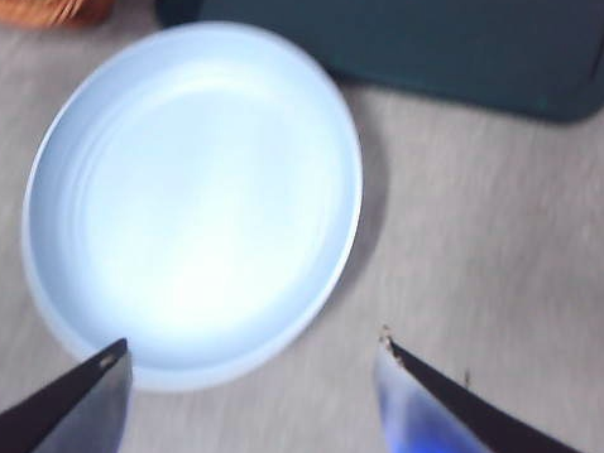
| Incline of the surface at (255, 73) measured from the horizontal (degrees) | 46 |
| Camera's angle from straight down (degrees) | 18 |
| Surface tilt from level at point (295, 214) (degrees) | 0 |
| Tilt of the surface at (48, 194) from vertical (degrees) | 13 |
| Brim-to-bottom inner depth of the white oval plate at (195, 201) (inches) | 0.9 |
